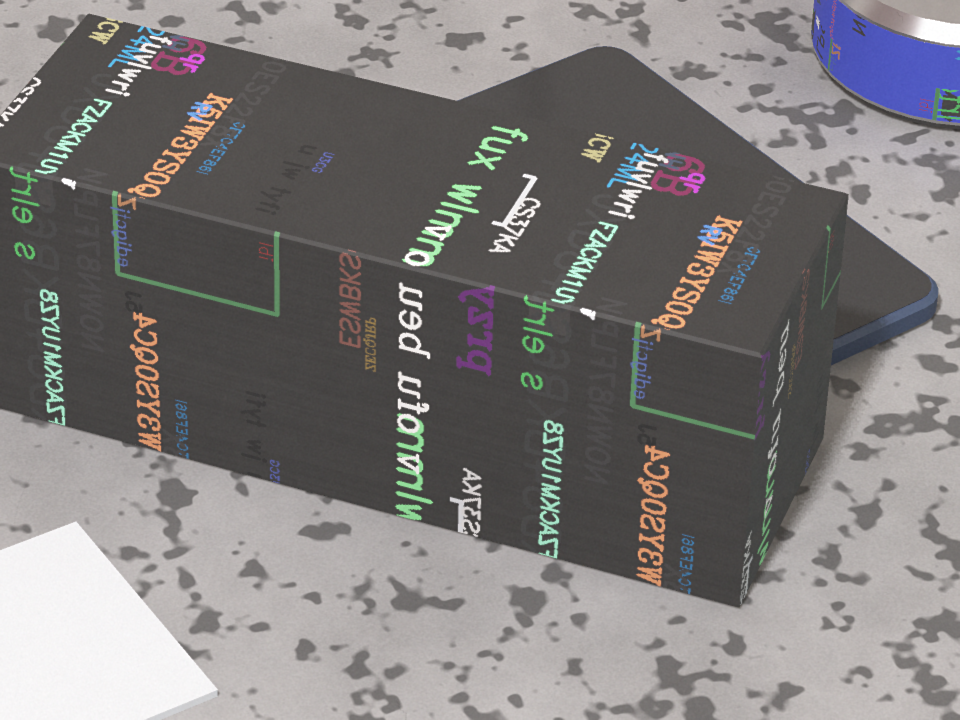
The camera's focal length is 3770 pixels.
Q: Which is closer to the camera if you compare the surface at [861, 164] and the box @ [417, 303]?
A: The closer one is the box @ [417, 303].
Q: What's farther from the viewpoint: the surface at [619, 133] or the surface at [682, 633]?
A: The surface at [619, 133] is further.
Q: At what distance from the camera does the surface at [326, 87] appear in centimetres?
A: Looks like 94.1 centimeters.
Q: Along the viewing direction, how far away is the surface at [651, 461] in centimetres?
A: The surface at [651, 461] sits about 89.0 centimeters away.
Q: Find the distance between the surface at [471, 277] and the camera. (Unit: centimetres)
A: I'd say 88.0 centimeters.
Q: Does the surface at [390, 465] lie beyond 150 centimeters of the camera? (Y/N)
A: N
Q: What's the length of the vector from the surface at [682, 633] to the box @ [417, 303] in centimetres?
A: Roughly 10.2 centimeters in a straight line.
